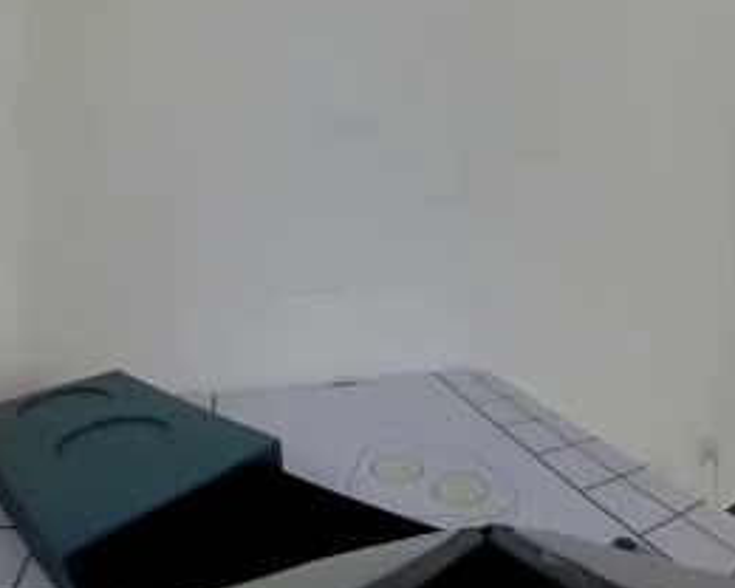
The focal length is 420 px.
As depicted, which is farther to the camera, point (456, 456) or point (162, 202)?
point (162, 202)

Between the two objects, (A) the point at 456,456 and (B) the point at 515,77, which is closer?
(A) the point at 456,456

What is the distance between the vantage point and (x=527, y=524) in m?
0.266

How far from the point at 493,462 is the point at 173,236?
426 mm

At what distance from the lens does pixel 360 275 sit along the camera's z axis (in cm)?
56.0

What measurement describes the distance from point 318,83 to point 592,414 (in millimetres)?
709

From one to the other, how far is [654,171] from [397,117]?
0.510 meters

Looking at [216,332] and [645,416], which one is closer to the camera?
[216,332]

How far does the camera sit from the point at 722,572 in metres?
0.181

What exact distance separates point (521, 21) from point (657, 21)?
0.346 meters

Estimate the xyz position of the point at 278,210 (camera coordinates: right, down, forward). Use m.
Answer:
(-0.108, -0.100, 0.525)

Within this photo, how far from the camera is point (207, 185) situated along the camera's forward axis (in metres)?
0.501

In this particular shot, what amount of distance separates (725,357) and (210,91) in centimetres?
118.3

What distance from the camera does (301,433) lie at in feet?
1.398

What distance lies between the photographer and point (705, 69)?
0.681 m

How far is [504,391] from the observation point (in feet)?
1.716

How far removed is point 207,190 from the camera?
502 mm

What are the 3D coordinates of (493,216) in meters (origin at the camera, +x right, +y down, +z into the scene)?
(0.179, -0.116, 0.597)

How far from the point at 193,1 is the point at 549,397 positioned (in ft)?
2.524

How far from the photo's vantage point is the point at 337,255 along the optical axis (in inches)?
21.65

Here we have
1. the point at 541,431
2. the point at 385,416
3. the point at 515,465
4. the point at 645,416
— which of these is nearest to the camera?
the point at 515,465

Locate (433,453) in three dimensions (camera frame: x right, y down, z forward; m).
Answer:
(0.058, 0.150, 0.379)

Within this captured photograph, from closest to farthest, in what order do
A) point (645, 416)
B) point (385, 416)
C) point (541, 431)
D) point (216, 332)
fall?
1. point (541, 431)
2. point (385, 416)
3. point (216, 332)
4. point (645, 416)
